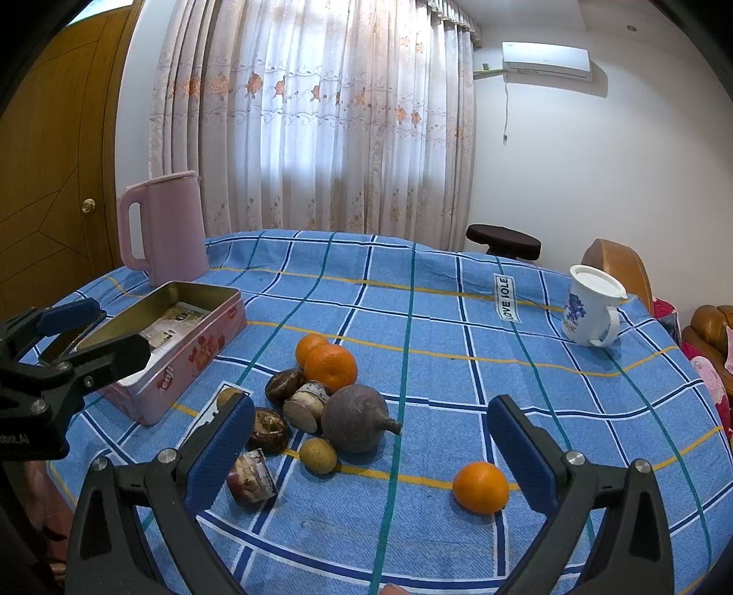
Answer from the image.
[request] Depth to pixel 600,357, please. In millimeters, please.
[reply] It's 299mm away.
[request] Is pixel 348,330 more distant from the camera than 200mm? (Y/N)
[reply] Y.
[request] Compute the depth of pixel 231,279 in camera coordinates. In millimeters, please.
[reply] The depth is 466mm.
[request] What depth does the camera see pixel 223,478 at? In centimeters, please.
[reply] Approximately 7.3cm.
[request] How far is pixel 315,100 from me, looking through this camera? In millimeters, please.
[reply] Pixel 315,100 sits about 1049mm away.
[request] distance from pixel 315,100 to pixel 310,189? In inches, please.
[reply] That's roughly 18.8in.
